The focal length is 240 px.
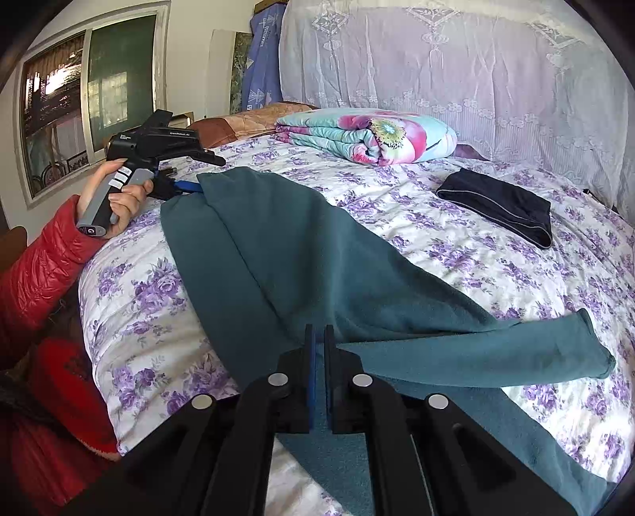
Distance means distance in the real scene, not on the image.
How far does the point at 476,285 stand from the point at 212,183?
0.377 metres

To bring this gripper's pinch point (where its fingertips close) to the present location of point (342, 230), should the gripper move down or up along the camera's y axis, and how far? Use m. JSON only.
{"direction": "up", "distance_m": 0.078}

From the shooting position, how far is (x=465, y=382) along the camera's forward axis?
0.433ft

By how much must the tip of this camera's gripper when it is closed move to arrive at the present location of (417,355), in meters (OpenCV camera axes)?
(0.065, 0.020, 0.019)

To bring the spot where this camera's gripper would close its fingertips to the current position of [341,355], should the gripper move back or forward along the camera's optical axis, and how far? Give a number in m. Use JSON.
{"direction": "back", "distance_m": 0.035}

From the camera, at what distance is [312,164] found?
490 mm

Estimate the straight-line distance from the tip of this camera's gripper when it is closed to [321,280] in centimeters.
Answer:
7.5

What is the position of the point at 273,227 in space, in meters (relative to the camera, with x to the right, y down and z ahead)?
(-0.049, -0.047, 0.260)

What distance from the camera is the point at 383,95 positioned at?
2.449 ft

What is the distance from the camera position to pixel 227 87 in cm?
131.1

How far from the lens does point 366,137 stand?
1.569ft

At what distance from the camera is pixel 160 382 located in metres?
0.128

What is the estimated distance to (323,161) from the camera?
0.509 meters

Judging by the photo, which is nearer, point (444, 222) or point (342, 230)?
point (342, 230)

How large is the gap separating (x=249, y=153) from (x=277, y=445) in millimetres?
604

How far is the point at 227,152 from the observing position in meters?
0.553

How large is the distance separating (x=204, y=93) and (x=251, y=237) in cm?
171.2

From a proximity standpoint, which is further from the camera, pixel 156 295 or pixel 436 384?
pixel 156 295

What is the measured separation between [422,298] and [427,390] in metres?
0.079

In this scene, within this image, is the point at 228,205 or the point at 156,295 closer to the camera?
the point at 156,295

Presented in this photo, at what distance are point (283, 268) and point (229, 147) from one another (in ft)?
1.809

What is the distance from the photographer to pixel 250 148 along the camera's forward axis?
0.581 metres

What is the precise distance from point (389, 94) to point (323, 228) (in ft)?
2.734

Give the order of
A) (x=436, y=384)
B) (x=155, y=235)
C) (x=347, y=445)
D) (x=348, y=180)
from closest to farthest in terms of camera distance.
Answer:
(x=347, y=445)
(x=436, y=384)
(x=155, y=235)
(x=348, y=180)

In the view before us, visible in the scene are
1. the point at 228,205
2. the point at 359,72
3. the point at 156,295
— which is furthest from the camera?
the point at 359,72

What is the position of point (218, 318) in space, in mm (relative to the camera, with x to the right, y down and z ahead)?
(-77, 37, 173)

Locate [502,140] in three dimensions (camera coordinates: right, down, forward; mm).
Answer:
(579, -411, 525)
